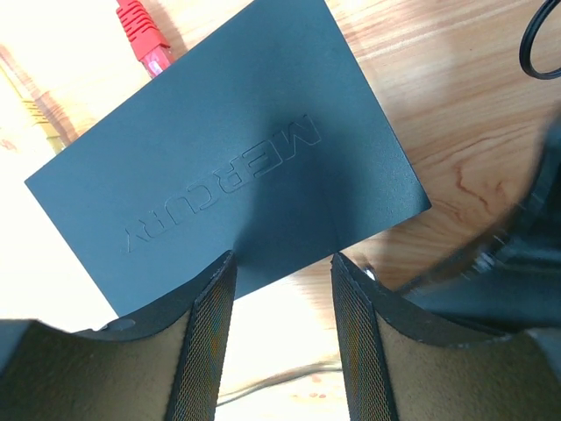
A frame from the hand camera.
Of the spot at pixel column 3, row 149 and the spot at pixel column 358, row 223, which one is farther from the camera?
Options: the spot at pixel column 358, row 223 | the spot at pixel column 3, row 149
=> the spot at pixel column 3, row 149
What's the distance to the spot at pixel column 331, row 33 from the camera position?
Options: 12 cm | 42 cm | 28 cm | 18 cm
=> 12 cm
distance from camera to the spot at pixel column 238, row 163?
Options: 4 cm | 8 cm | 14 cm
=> 14 cm
